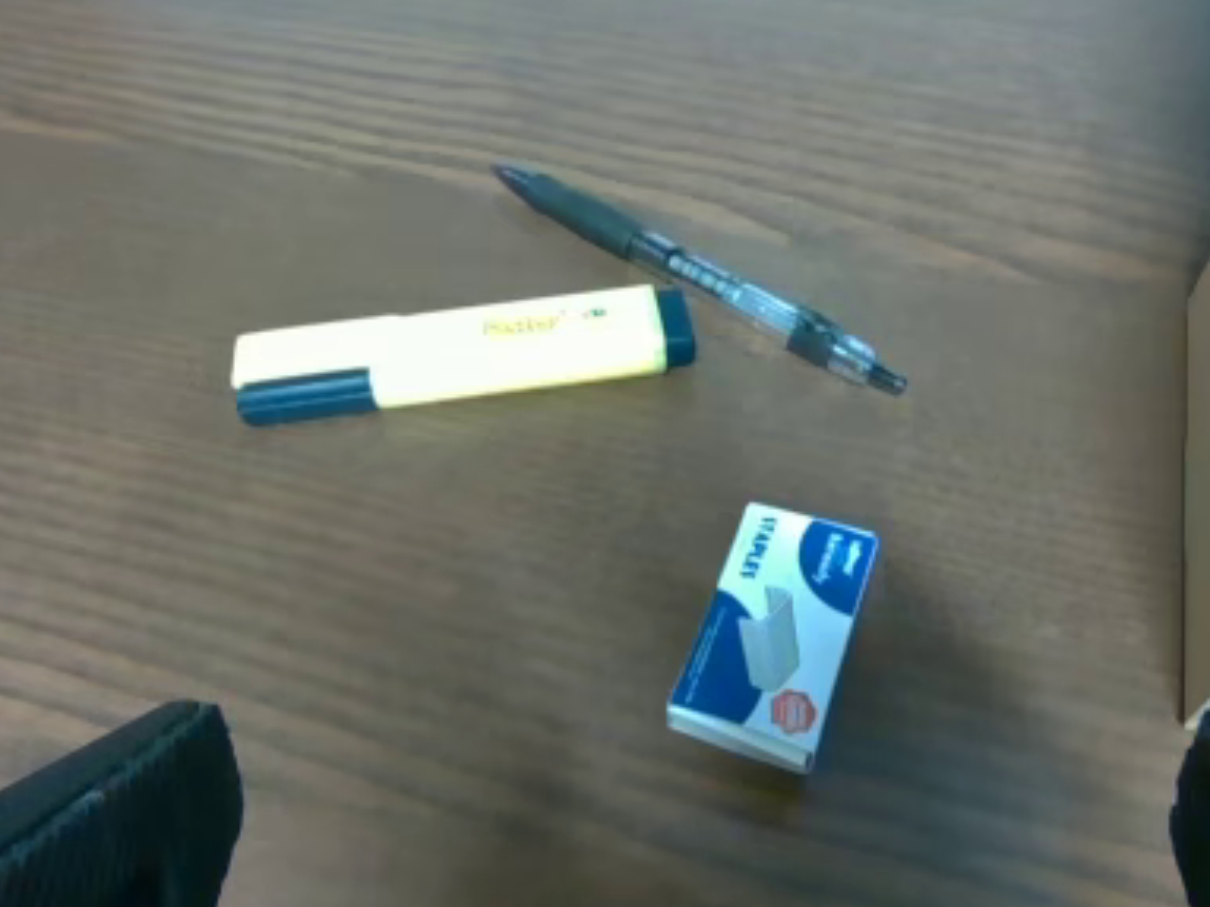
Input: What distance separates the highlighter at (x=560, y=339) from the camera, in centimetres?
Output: 26.6 centimetres
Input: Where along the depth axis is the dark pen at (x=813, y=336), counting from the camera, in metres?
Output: 0.279 metres
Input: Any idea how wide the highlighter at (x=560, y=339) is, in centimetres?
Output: 2.2 centimetres
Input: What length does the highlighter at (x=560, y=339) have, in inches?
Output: 4.6 inches
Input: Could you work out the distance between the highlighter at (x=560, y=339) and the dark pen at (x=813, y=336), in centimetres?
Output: 6.8 centimetres
